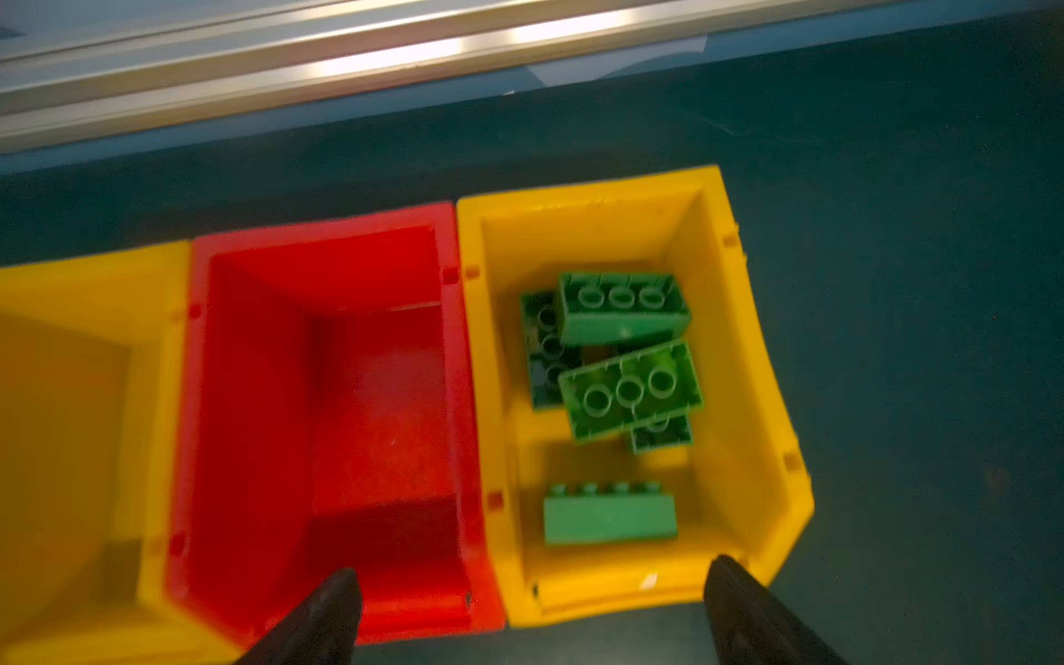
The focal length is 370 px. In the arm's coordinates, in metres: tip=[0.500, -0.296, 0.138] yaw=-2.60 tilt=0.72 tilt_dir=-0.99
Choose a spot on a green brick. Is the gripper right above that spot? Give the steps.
Green brick: at (618, 511)
Spot straight below the gripper: (530, 500)
Gap right in the image ≈ 0.043 m
Gap up in the image ≈ -0.001 m
Image right, in the arm's axes = (cos(yaw), sin(yaw)) = (cos(-2.60), sin(-2.60)) = (-0.857, -0.516)
Image up, in the arm's axes = (-sin(yaw), cos(yaw)) = (0.516, -0.857)
Move = gap right × image right + gap up × image up = 0.043 × (-0.857, -0.516) + (-0.001) × (0.516, -0.857) = (-0.037, -0.021) m
Goal = tip + move = (0.500, -0.296) + (-0.037, -0.021) = (0.463, -0.317) m
Distance to move = √((-0.037)² + (-0.021)²) = 0.043 m
Lined up (within 0.02 m)? 0.043 ≥ 0.02, so no
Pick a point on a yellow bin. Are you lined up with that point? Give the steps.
Yellow bin: at (655, 223)
Spot straight below the gripper: (530, 500)
Gap right in the image ≈ 0.064 m
Gap up in the image ≈ 0.128 m
Image right, in the arm's axes = (cos(yaw), sin(yaw)) = (cos(-2.60), sin(-2.60)) = (-0.857, -0.516)
Image up, in the arm's axes = (-sin(yaw), cos(yaw)) = (0.516, -0.857)
Move = gap right × image right + gap up × image up = 0.064 × (-0.857, -0.516) + 0.128 × (0.516, -0.857) = (0.011, -0.143) m
Goal = tip + move = (0.500, -0.296) + (0.011, -0.143) = (0.511, -0.439) m
Distance to move = √(0.011² + (-0.143)²) = 0.143 m
Lined up (within 0.02 m)? 0.143 ≥ 0.02, so no
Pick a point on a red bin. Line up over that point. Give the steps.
Red bin: at (327, 474)
Spot straight below the gripper: (530, 500)
Gap right in the image ≈ -0.118 m
Gap up in the image ≈ 0.013 m
Image right, in the arm's axes = (cos(yaw), sin(yaw)) = (cos(-2.60), sin(-2.60)) = (-0.857, -0.516)
Image up, in the arm's axes = (-sin(yaw), cos(yaw)) = (0.516, -0.857)
Move = gap right × image right + gap up × image up = -0.118 × (-0.857, -0.516) + 0.013 × (0.516, -0.857) = (0.108, 0.050) m
Goal = tip + move = (0.500, -0.296) + (0.108, 0.050) = (0.608, -0.246) m
Distance to move = √(0.108² + 0.050²) = 0.119 m
Lined up already (within 0.02 m)? 0.119 ≥ 0.02, so no
